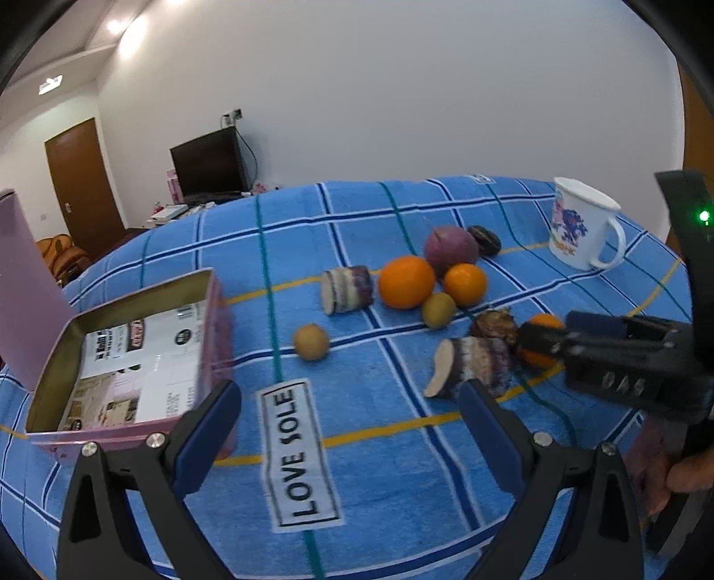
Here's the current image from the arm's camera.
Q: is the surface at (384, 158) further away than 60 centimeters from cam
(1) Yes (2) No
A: 1
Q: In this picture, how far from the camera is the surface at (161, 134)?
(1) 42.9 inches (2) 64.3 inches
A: 2
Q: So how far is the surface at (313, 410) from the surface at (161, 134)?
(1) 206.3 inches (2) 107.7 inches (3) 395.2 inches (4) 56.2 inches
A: 2
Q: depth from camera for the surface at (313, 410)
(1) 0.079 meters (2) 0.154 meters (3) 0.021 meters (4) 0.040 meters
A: 2
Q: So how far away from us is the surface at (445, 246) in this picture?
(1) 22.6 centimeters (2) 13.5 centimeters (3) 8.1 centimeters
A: 1
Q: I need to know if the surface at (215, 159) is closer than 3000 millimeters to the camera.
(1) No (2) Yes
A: 2
